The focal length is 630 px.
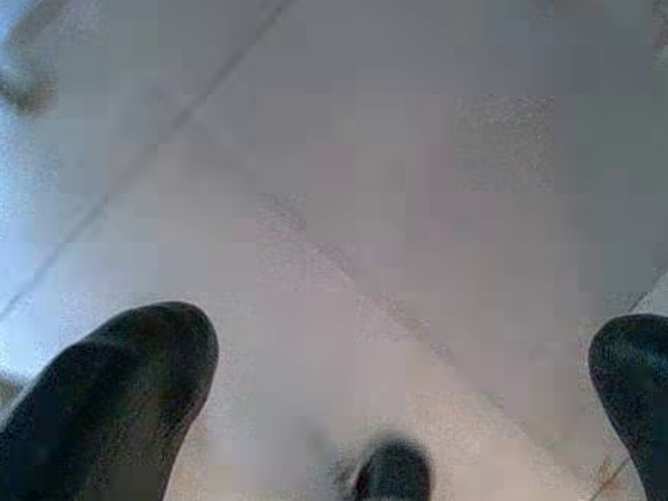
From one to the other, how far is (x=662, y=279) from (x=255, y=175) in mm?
425

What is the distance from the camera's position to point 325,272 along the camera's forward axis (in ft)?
2.113

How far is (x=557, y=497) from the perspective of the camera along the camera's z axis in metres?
0.605

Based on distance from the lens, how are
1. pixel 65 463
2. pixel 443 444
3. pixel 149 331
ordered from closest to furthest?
pixel 65 463
pixel 149 331
pixel 443 444

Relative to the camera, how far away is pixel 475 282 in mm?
633

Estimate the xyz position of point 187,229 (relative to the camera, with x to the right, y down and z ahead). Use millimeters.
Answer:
(-153, -22, 661)

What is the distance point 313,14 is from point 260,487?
19.60 inches

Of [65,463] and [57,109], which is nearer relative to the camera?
[65,463]

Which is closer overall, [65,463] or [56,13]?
[65,463]

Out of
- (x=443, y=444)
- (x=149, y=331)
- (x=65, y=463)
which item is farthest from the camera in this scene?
(x=443, y=444)

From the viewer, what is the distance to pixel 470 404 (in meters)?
0.620

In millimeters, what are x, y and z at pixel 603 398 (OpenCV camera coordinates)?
(44, 24, 99)

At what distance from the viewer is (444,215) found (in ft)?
2.110

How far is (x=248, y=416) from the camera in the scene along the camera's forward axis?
631 millimetres

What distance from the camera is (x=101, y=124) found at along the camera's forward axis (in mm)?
679

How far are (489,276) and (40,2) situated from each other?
0.568 meters

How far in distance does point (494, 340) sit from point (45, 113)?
1.746ft

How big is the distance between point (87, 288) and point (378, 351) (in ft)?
1.022

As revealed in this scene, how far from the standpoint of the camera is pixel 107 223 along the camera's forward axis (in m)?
0.669

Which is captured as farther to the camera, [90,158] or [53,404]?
[90,158]

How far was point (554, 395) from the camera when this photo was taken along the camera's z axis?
0.615 m

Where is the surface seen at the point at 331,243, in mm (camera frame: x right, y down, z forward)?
(-2, -8, 647)

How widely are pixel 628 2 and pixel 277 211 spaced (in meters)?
0.440
